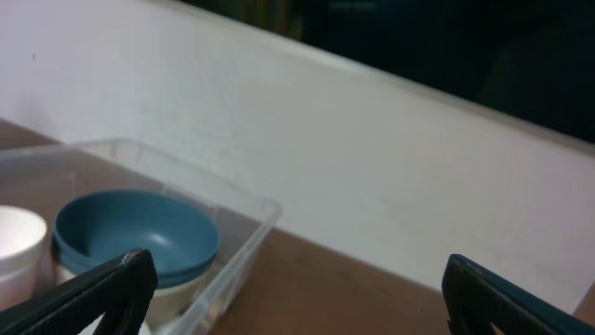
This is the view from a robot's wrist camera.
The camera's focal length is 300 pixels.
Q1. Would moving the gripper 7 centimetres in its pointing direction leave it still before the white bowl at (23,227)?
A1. Yes

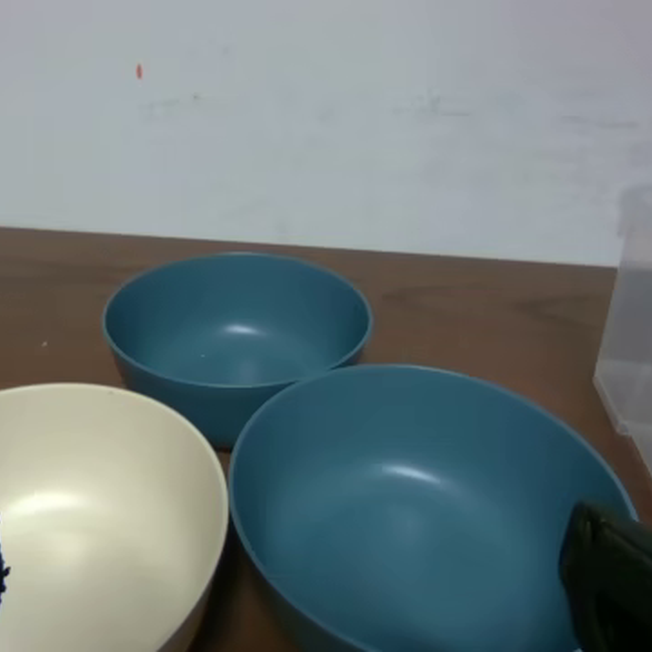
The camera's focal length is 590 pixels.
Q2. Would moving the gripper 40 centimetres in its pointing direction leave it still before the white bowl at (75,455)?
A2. No

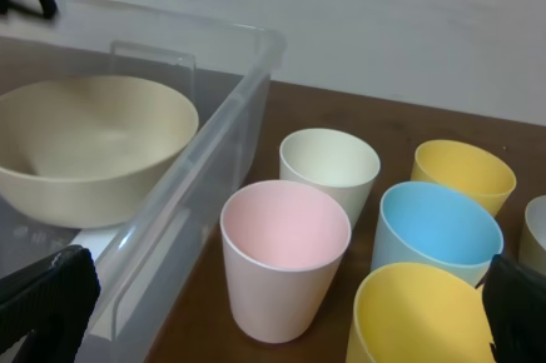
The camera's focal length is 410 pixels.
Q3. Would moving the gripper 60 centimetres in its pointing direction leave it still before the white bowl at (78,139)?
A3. No

